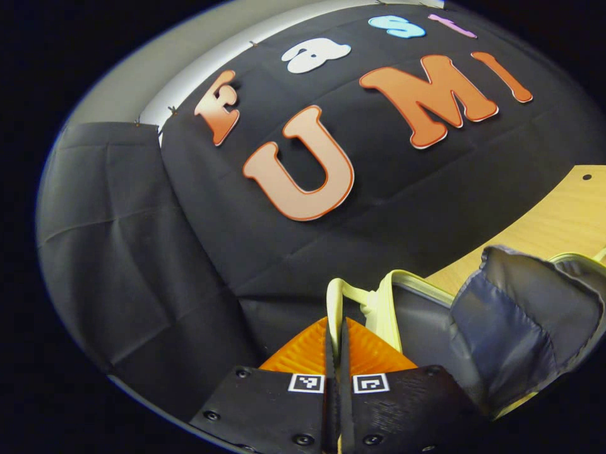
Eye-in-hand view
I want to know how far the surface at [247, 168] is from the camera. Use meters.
Measured from the camera, the surface at [247, 168] is 0.640 m away.
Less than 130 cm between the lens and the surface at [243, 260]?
yep
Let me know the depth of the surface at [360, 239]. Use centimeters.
The surface at [360, 239] appears at a camera distance of 60.5 cm.
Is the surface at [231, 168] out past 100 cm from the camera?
nope
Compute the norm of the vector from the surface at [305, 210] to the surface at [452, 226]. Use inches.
From the surface at [305, 210] to the surface at [452, 226] it is 18.9 in.
